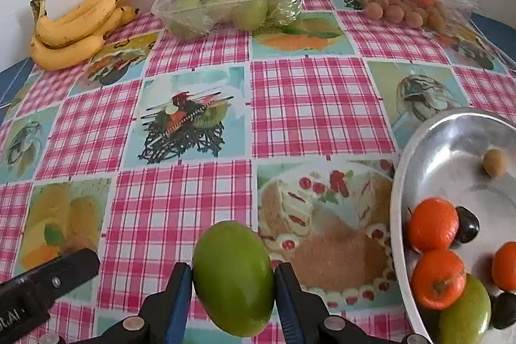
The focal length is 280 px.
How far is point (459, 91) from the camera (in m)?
0.21
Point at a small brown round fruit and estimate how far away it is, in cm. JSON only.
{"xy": [393, 13], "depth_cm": 26.4}
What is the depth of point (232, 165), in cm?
22.2
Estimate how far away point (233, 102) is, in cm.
25.2
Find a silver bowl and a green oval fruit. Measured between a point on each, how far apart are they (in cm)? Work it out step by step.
Silver bowl: at (447, 173), depth ≈ 18.1 cm
Green oval fruit: at (232, 269), depth ≈ 10.5 cm
Offset in the image plane ≈ 18.4 cm
Depth offset = 18.1 − 10.5 = 7.6 cm
Total distance = √(offset in the image plane² + depth offset²) = √(18.4² + 7.6²) = 19.9 cm
